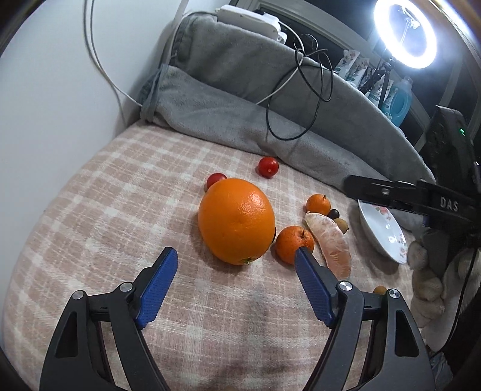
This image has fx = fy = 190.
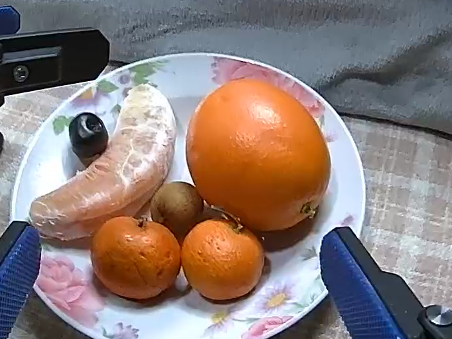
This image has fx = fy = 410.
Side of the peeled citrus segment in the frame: left.
